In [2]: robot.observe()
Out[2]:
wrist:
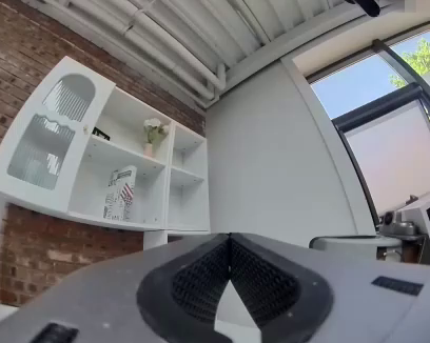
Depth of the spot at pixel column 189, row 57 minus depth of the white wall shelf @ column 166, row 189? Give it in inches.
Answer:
Approximately 13.0 in
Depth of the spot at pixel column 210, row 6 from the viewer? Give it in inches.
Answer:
Approximately 39.8 in
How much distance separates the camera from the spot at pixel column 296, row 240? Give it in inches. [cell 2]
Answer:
Approximately 35.7 in
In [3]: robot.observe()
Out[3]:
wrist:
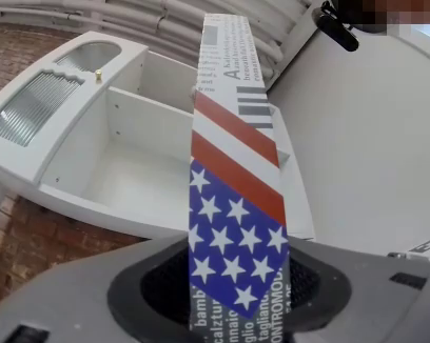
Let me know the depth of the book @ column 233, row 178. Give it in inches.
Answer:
Approximately 3.2 in
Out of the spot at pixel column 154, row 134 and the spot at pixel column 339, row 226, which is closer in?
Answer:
The spot at pixel column 154, row 134
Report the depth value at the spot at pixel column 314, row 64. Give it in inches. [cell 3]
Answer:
Approximately 38.5 in
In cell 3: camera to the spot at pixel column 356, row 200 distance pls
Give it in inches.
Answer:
Approximately 23.4 in
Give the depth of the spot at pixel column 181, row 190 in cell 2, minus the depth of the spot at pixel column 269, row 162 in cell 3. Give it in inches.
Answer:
43.8 in
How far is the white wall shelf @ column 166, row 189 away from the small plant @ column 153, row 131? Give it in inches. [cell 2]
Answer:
Approximately 14.1 in
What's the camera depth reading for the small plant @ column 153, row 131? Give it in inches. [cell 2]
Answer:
Approximately 35.6 in
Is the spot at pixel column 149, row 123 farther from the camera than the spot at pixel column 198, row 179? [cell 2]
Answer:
No
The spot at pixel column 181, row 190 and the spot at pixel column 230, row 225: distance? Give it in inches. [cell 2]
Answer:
Approximately 18.8 in
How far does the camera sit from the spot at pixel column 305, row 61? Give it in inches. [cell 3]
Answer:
Approximately 42.5 in
